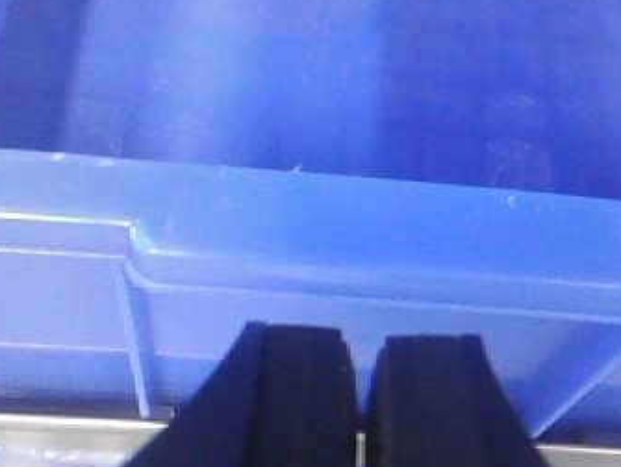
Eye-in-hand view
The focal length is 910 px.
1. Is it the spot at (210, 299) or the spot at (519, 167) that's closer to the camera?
spot at (210, 299)
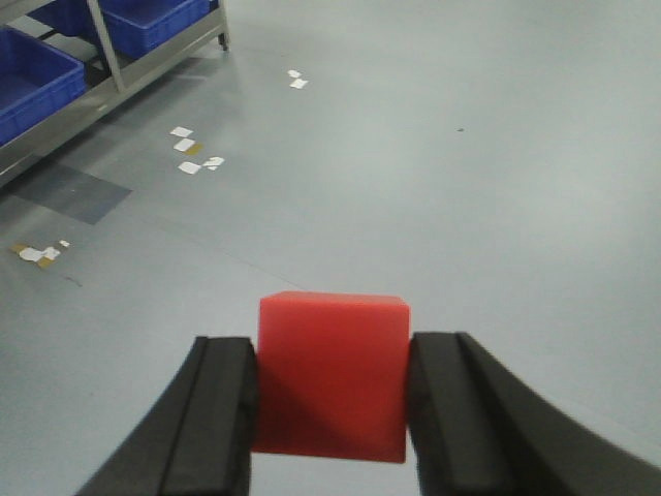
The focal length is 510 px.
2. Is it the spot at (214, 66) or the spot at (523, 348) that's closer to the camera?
spot at (523, 348)
